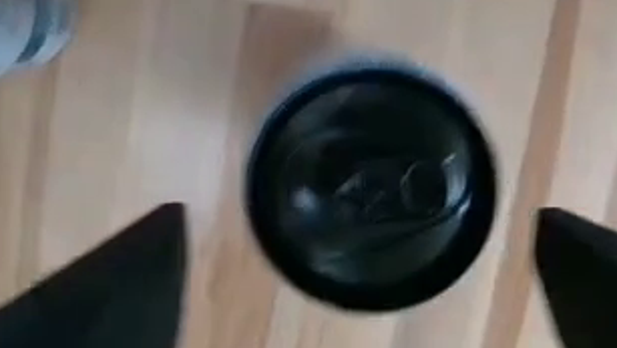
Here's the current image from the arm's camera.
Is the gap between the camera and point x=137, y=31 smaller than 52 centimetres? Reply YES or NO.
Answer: YES
